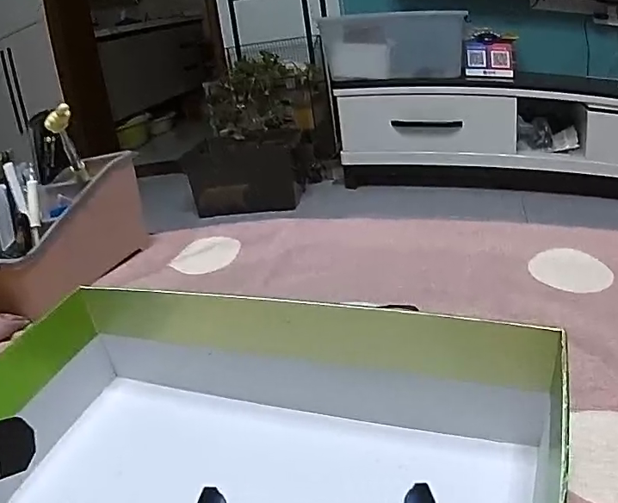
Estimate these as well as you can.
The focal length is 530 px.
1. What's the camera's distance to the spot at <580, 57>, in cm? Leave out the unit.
172.3
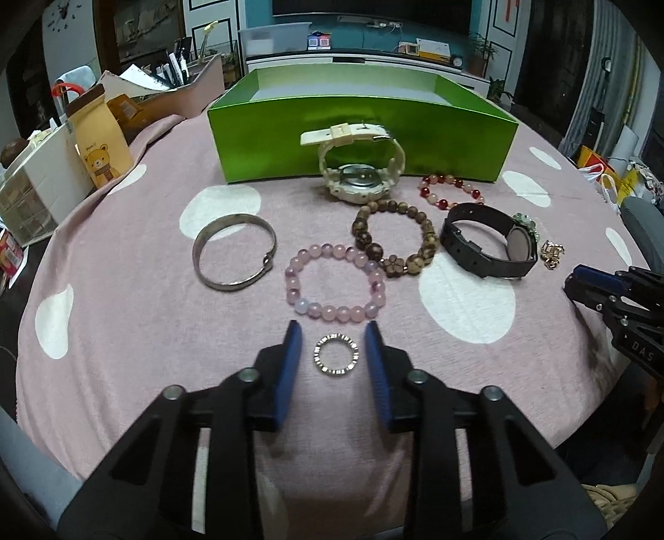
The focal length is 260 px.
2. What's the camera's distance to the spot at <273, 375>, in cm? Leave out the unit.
8.1
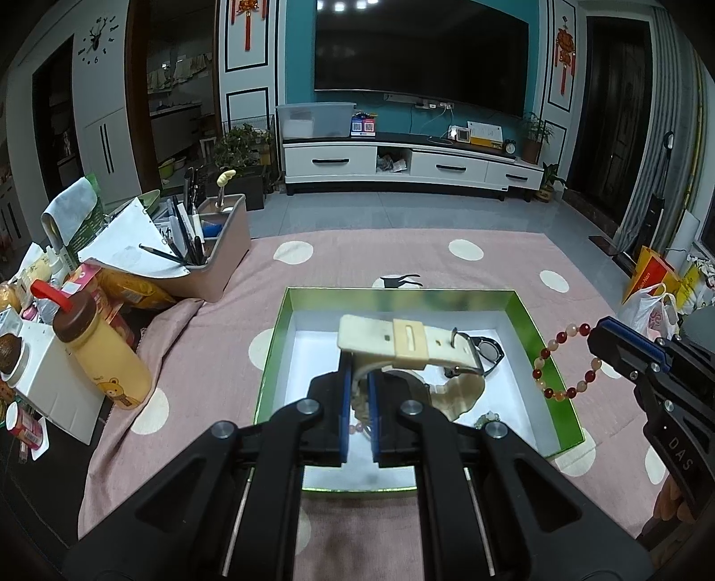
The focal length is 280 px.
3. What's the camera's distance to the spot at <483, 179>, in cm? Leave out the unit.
179.9
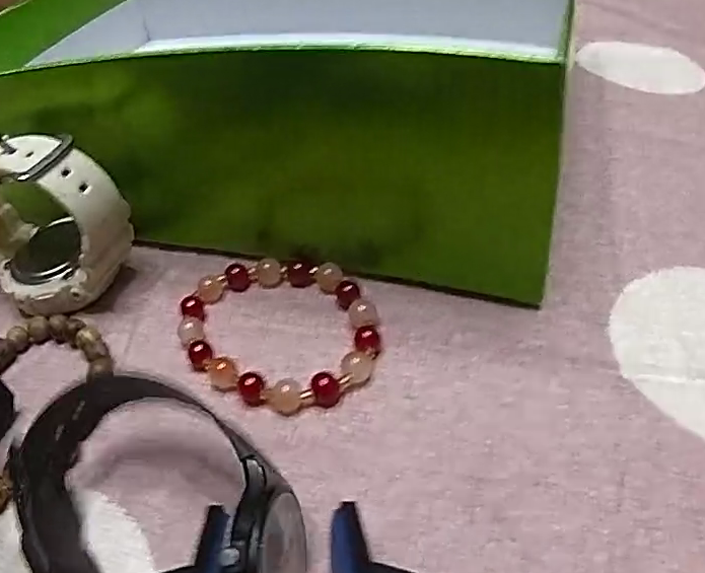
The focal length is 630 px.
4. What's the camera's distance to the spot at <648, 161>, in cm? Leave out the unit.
22.9
